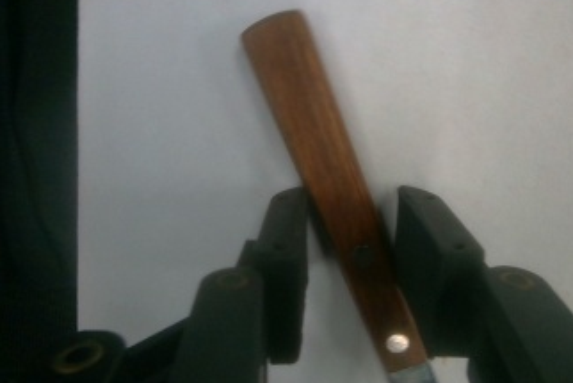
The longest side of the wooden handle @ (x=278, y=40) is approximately 92 mm.
